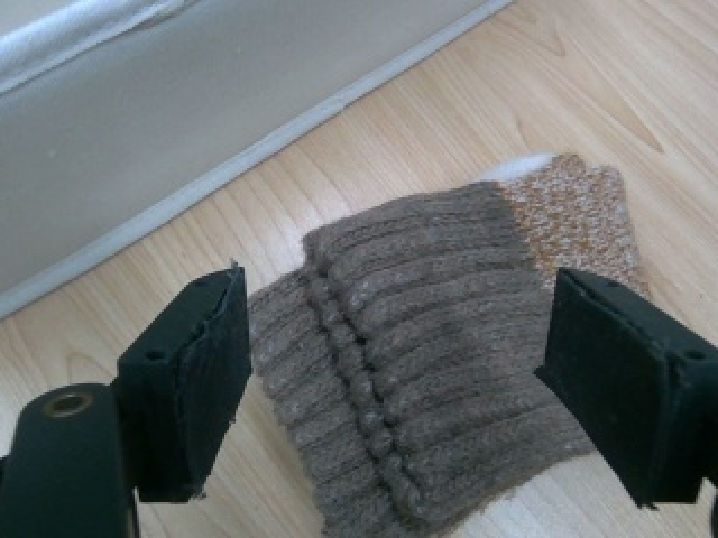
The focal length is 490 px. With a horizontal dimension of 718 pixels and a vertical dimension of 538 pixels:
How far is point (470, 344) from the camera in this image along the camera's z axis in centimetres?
13.4

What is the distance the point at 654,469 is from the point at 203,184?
0.635ft

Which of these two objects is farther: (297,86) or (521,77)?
(521,77)

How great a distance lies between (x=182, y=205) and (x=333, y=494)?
0.467 feet

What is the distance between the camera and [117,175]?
0.18 meters

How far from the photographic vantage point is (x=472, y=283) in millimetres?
141

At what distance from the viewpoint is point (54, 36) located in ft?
0.39

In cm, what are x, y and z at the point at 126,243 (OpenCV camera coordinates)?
(-10.0, -1.1, 20.9)

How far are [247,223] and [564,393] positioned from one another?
159 mm

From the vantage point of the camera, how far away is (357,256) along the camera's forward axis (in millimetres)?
132

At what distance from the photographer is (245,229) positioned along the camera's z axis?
8.52 inches

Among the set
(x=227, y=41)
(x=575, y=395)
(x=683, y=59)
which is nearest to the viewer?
(x=575, y=395)

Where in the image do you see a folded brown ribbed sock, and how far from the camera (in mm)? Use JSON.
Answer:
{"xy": [422, 337], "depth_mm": 130}

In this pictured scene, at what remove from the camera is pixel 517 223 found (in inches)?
6.05

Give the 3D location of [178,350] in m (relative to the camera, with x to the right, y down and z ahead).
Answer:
(-0.025, 0.011, 0.068)

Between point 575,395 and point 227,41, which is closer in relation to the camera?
point 575,395

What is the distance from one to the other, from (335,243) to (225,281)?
4.7cm

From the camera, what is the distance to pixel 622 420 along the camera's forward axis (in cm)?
7.6
